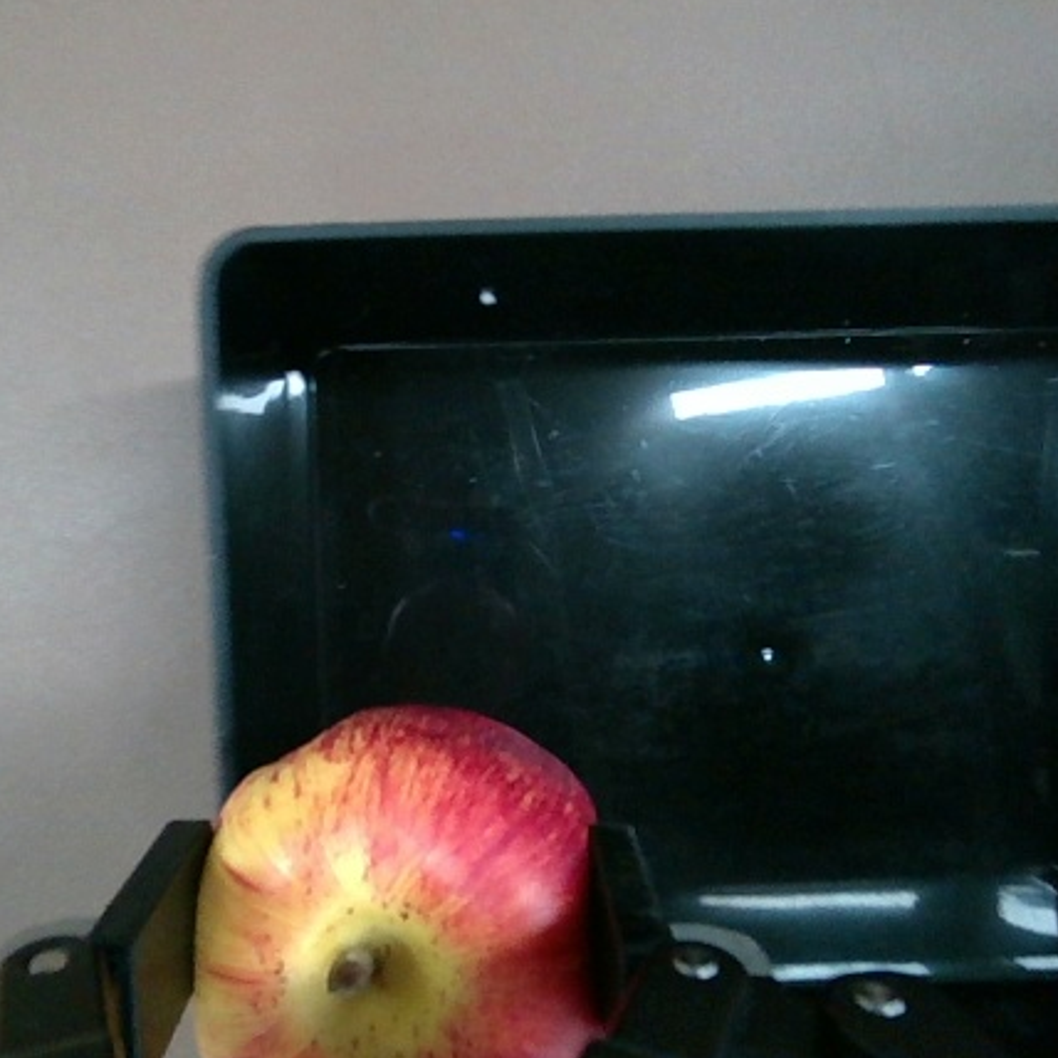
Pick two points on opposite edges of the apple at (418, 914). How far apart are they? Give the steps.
Physical span ≈ 5.6 cm
Edges: (198, 914), (584, 914)
Span in pixels = 584 - 198 = 386 px
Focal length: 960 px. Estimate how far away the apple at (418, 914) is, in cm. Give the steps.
Distance from the camera = focal length × physical span / span in pixels = 960 × 5.6 / 386 = 13.9 cm
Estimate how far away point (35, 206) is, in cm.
32.2
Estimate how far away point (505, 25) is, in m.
0.320
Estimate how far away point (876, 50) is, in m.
0.318
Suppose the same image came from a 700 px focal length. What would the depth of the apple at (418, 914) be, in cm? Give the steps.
Distance from the camera = focal length × physical span / span in pixels = 700 × 5.6 / 386 = 10.2 cm
